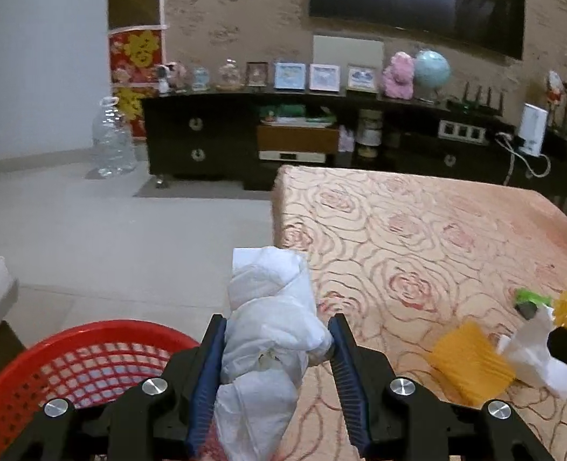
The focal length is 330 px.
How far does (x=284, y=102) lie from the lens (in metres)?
1.354

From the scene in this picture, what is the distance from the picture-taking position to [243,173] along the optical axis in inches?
57.53

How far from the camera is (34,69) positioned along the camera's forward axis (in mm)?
1530

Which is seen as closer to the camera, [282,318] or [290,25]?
[282,318]

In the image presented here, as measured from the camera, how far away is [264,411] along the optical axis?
9.0cm

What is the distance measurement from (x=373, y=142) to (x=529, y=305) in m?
1.325

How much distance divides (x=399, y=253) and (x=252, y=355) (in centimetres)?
36.8

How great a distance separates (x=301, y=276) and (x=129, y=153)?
1.829 m

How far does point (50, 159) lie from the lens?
6.077 ft

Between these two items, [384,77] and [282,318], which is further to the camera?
[384,77]

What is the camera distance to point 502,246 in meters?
0.452

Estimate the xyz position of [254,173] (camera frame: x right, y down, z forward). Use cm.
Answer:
(-12.7, -25.4, 146.4)

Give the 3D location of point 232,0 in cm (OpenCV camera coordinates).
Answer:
(-25.6, -119.2, 141.3)

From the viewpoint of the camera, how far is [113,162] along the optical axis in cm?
163.9

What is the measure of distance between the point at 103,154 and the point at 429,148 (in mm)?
1633

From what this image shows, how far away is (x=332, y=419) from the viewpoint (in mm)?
230

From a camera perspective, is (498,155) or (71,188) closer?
(498,155)

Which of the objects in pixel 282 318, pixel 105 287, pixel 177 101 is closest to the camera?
pixel 282 318

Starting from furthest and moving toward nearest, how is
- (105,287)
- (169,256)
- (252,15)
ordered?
(252,15), (169,256), (105,287)

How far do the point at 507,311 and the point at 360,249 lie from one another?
21.1 cm

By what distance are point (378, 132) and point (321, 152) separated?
30.8cm

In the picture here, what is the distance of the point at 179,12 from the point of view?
56.46 inches

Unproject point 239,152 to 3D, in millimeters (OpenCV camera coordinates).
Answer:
(-191, -337, 1414)
